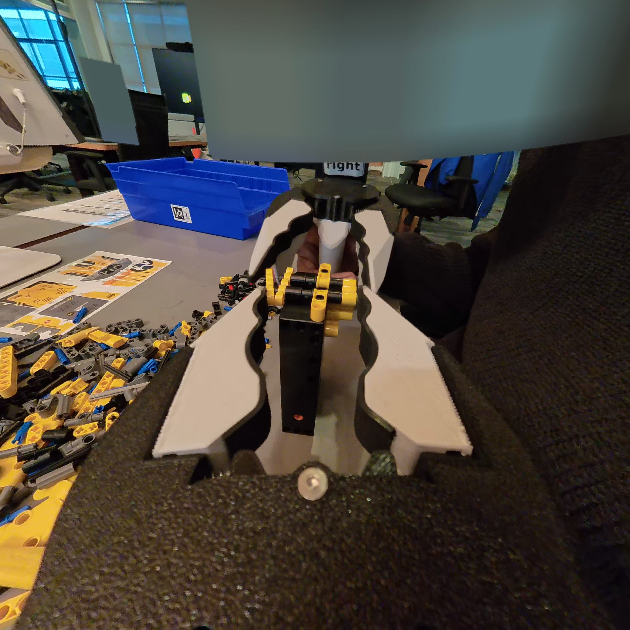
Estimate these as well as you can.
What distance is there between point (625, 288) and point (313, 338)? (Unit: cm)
16.2
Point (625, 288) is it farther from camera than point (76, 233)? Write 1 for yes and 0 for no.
0
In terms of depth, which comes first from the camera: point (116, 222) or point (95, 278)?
point (95, 278)
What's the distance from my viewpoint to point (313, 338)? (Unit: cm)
14.4
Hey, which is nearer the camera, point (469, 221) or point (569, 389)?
point (569, 389)
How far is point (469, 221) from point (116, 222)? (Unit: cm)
369.5
